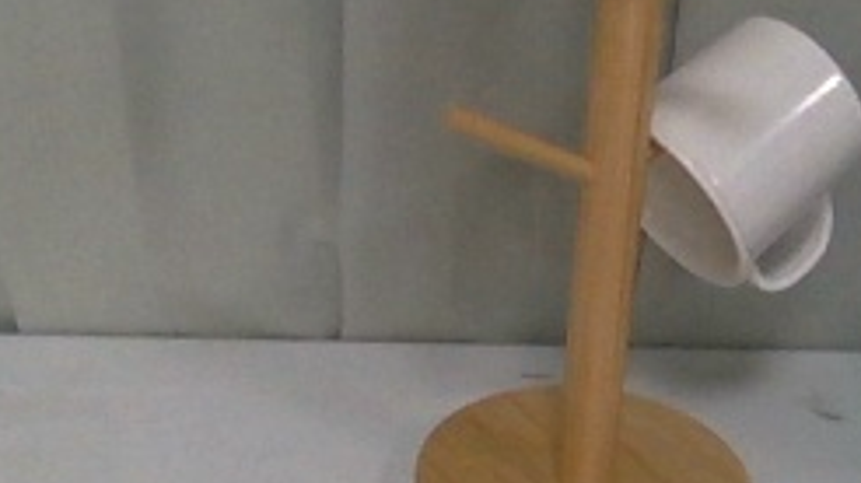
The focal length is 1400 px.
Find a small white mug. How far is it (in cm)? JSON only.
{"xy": [754, 124], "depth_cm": 44.8}
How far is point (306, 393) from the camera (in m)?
0.594
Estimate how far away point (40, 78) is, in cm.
52.6
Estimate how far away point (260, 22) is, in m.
0.519
